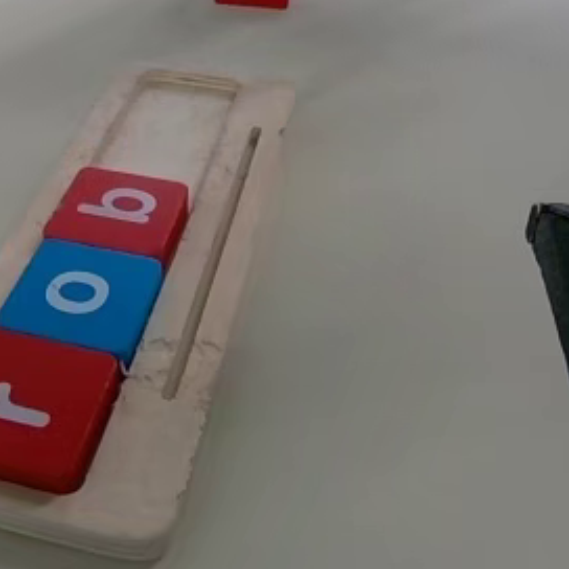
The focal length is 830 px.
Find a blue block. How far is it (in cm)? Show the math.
Location: (80, 296)
Edge pixels: (22, 277), (148, 314)
Size in pixels = √((148 − 22)² + (314 − 277)²) = 131 px
Actual size ≈ 3.3 cm
Depth = focal length × actual size / size in pixels = 830 × 3.3 / 131 = 20.9 cm
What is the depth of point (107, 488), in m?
0.160
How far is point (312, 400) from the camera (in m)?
0.192
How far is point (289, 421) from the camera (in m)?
0.187
